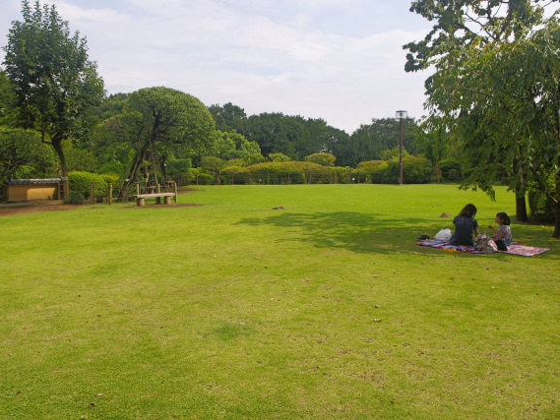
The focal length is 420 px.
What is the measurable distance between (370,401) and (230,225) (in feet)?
33.0

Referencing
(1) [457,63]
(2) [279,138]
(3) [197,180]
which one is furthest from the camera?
(2) [279,138]

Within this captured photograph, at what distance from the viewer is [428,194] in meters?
25.2

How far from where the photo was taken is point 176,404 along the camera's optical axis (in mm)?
3007

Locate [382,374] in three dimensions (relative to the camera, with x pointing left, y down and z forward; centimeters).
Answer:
(-85, 136, 344)

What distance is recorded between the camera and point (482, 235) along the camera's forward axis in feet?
27.9

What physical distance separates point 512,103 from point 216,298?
769cm

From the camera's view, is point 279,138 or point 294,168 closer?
point 294,168

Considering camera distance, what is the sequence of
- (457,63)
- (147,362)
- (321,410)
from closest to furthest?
(321,410)
(147,362)
(457,63)

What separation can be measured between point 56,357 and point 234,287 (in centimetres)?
265

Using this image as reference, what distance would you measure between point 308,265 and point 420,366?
3932mm

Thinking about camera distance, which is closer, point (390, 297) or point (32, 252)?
point (390, 297)

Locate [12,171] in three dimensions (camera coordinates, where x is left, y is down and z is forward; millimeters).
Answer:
(14858, -2128, 23059)

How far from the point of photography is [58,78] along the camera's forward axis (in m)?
20.3

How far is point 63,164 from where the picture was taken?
2158 centimetres

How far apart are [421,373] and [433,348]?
534mm

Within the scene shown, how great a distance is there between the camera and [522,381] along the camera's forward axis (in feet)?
10.9

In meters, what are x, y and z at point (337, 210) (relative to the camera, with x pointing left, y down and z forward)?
(-2.40, 0.00, 17.50)

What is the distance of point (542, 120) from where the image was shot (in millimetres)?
8523

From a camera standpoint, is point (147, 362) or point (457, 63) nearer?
point (147, 362)

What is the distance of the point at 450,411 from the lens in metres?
2.91

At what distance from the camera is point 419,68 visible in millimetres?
23589

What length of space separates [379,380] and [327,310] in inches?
66.5
